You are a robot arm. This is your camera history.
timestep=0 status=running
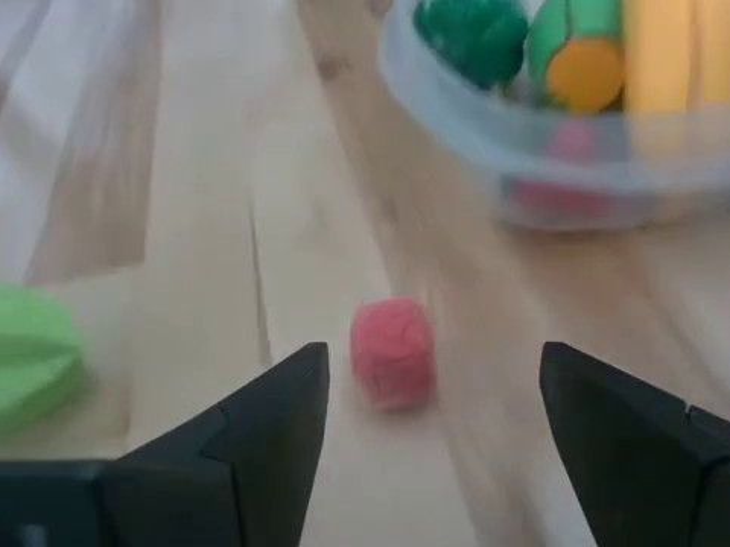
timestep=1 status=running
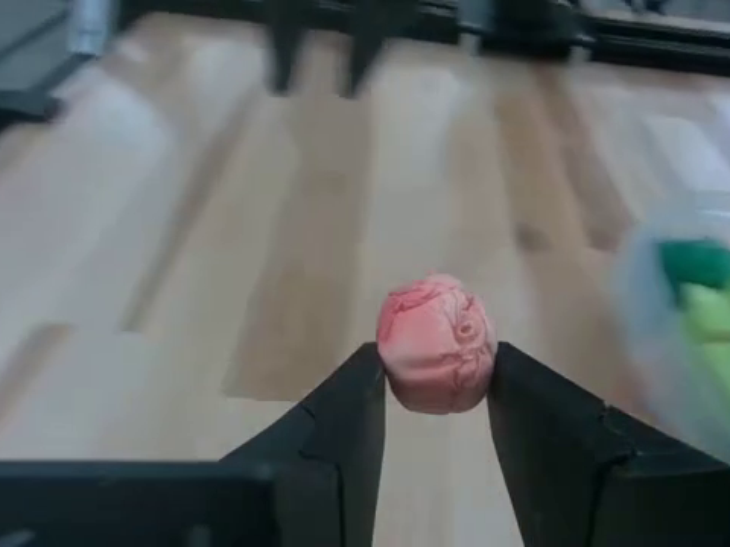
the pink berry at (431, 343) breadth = 1 inch
